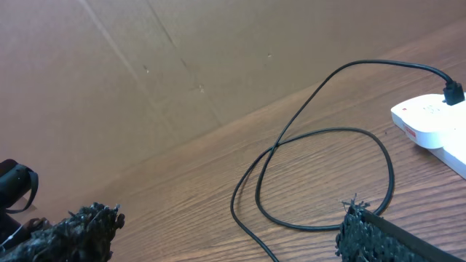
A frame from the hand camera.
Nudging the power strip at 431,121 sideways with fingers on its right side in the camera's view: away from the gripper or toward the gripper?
toward the gripper
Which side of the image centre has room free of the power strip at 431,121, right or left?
left
